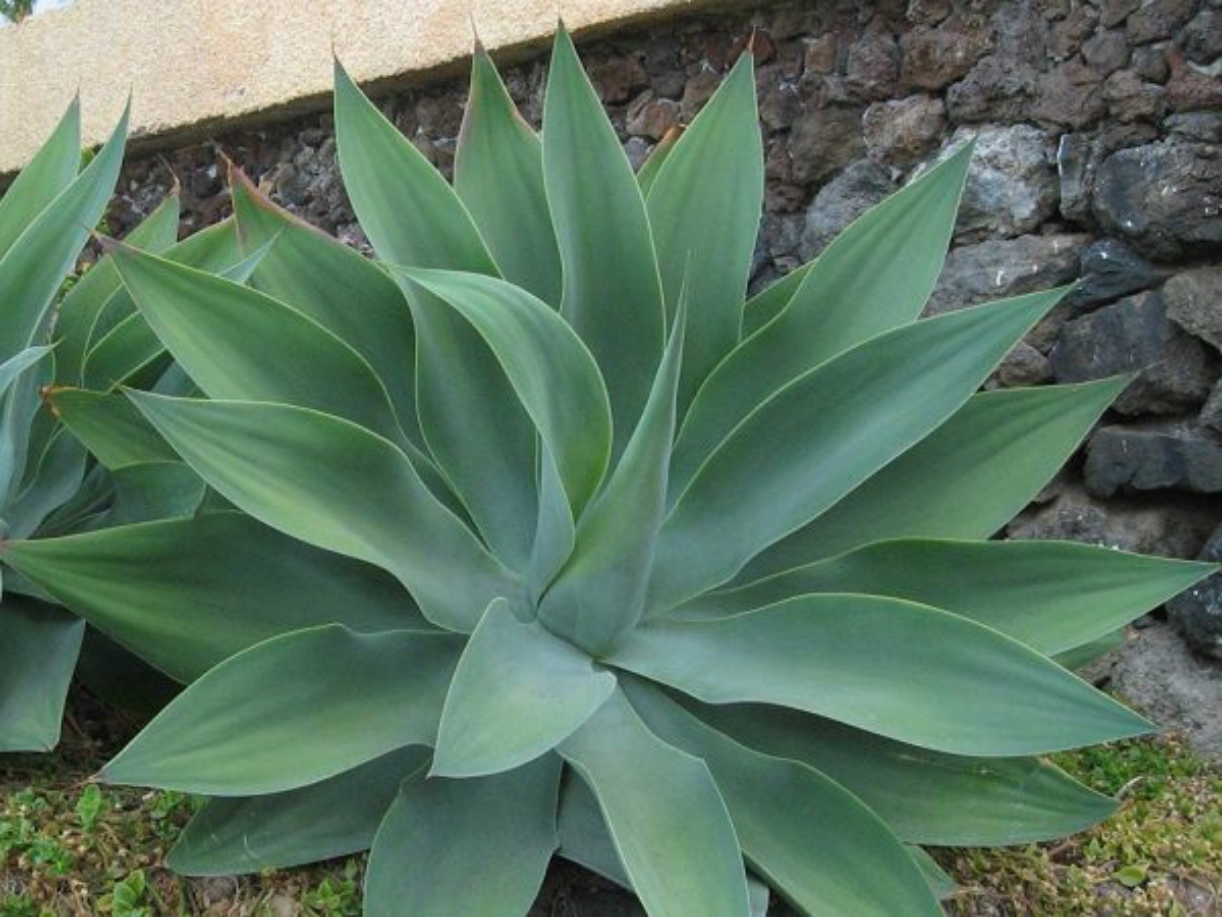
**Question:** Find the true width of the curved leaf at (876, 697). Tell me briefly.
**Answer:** Best guess: 0.4 ft.

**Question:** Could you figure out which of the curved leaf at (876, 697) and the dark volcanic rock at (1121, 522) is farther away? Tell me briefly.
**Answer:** Farther: the dark volcanic rock

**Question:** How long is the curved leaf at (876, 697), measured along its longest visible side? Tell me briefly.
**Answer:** 1.5 ft.

